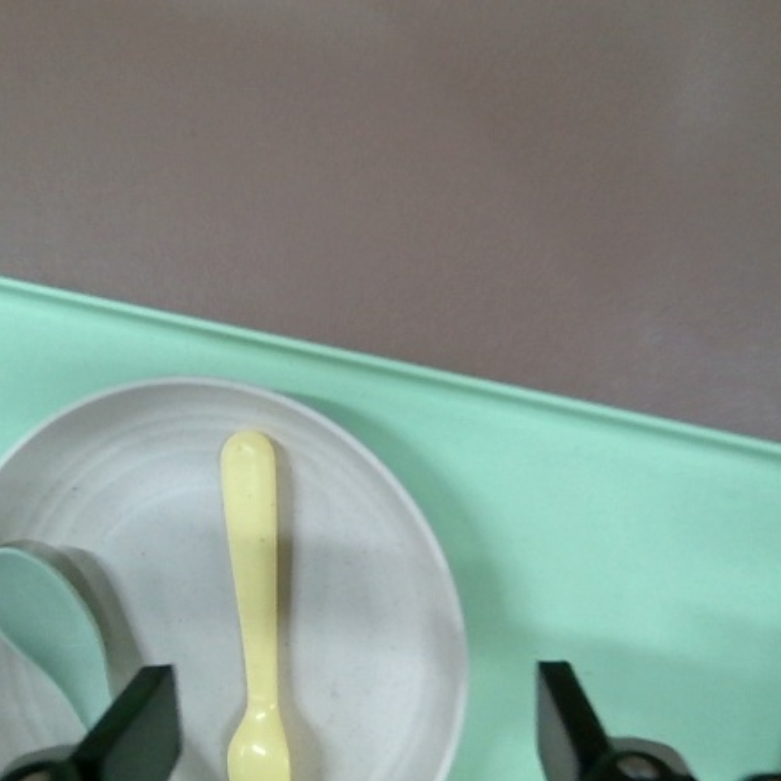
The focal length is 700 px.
<question>Which side of the off-white plate @ (115,482) do I nudge, right or left, so it ends up closer to the middle of the image?</question>
<answer>left</answer>
<question>If each object's y is its pixel distance from the top edge of the image, which is nearer zero, the fork @ (258,751) or the teal spoon @ (27,595)?</question>
<answer>the teal spoon</answer>
<question>If a scanner swept across the photo starting from its left edge, which would it reach first, the fork @ (258,751) or the teal spoon @ (27,595)?</question>
<answer>the teal spoon</answer>
<question>Would you need to subtract from the teal spoon @ (27,595)'s x-coordinate to reach the centre's x?</question>
<answer>no</answer>
